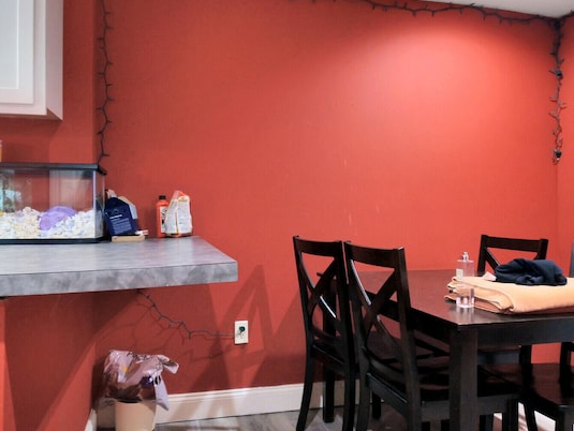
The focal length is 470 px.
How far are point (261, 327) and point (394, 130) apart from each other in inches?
51.9

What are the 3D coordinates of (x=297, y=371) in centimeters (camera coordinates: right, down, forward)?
(6, 84, 255)

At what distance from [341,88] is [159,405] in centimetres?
189

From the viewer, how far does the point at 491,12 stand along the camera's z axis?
283 centimetres

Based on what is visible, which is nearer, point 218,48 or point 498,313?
point 498,313

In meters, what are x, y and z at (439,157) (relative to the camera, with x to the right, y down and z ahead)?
(0.88, -0.34, 2.76)

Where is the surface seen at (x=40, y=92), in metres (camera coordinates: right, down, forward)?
(-0.93, -0.46, 1.77)

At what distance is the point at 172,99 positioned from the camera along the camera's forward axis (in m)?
2.39

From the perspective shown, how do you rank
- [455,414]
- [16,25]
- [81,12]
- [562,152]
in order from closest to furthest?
[455,414]
[16,25]
[81,12]
[562,152]

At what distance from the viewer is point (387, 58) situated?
2670mm

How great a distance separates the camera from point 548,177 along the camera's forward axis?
2953mm

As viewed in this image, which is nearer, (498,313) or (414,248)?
(498,313)

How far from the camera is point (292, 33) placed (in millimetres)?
2538

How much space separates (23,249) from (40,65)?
70 centimetres

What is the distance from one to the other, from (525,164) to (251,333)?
194cm

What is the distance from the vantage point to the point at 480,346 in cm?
145

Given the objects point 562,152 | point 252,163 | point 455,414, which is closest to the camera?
point 455,414

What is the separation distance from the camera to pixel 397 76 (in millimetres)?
2686

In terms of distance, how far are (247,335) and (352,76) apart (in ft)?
4.95

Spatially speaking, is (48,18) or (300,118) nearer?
(48,18)

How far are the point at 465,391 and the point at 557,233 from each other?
77.7 inches

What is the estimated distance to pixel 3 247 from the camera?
5.51ft

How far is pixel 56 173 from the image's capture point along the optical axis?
192cm
